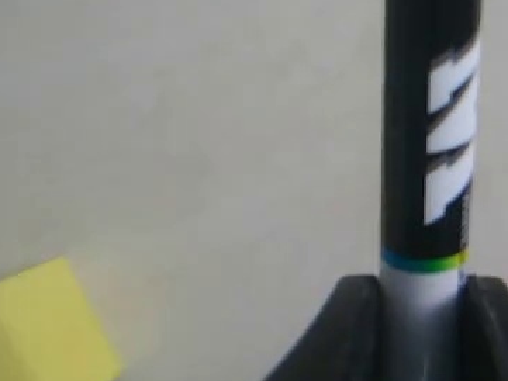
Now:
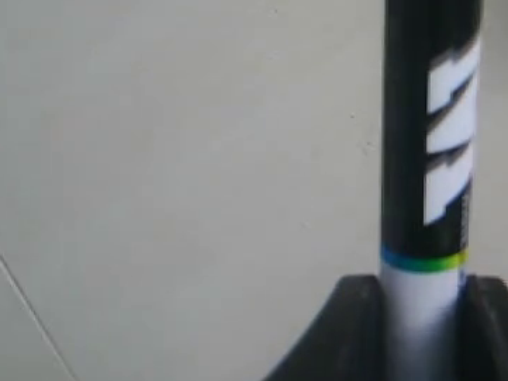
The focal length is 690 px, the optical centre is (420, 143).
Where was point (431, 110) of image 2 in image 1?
moved
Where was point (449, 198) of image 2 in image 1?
moved
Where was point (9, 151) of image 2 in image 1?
out of view
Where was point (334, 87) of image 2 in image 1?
out of view
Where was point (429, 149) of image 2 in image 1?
moved
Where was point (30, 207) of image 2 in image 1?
out of view
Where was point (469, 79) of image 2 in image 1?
moved
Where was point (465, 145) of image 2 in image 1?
moved
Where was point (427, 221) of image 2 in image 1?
moved
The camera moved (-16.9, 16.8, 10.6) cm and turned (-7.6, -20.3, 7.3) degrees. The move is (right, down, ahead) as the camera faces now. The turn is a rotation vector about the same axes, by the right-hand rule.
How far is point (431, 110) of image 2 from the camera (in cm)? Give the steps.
In image 1: it moved, so can't triangulate
Estimated depth ~ 10.0 cm
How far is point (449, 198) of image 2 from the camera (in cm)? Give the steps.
In image 1: it moved, so can't triangulate
Estimated depth ~ 10.4 cm
